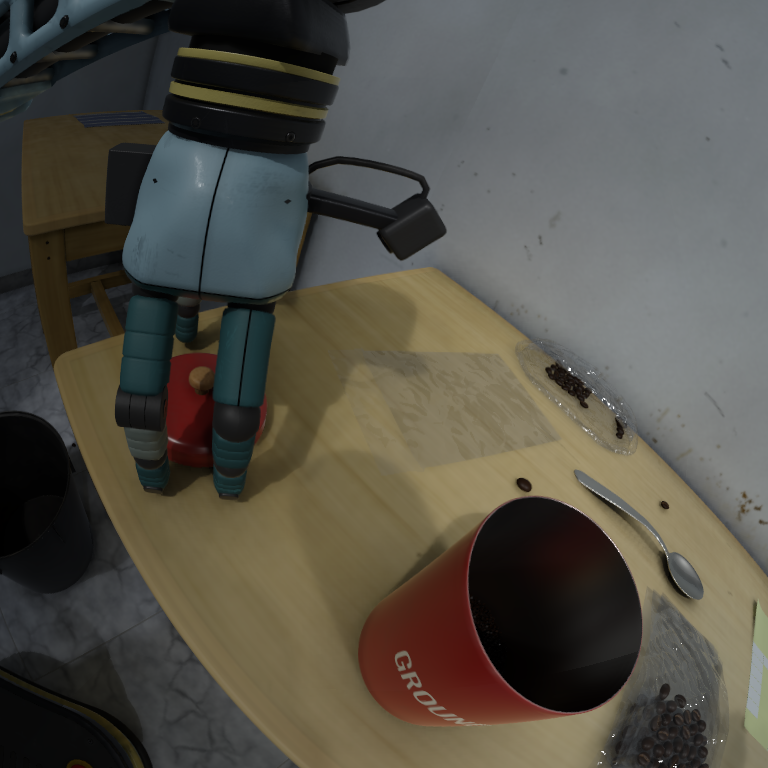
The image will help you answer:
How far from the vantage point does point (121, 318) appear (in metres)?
1.146

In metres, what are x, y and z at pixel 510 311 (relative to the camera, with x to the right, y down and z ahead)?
(0.155, -0.089, 0.458)

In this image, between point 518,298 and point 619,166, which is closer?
point 619,166

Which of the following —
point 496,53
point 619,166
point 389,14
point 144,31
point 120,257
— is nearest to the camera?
point 144,31

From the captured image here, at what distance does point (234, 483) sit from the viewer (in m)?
0.161

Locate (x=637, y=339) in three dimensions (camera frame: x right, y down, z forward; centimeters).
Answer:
(27.8, -4.9, 36.5)

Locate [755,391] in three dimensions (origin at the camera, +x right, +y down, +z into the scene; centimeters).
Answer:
(39.7, 0.8, 28.4)

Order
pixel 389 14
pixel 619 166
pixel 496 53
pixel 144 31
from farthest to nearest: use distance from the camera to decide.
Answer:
pixel 389 14
pixel 496 53
pixel 619 166
pixel 144 31

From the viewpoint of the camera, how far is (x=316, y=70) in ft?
0.305

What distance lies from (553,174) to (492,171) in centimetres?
7.6

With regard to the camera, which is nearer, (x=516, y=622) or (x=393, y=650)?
(x=393, y=650)

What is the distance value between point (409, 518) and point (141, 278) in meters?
0.178

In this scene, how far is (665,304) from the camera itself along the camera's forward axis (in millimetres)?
333

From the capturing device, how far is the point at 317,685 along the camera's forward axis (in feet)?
0.424

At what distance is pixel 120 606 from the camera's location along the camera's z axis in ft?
1.925

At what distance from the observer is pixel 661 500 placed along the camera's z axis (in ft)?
1.028

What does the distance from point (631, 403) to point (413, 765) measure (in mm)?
416

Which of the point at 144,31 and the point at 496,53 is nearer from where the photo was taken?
the point at 144,31

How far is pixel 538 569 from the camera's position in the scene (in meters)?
0.145

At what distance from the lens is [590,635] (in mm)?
114

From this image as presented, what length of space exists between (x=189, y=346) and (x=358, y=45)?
54.1 cm

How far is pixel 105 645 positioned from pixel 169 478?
735 millimetres

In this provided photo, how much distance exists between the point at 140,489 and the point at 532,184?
45.9 cm
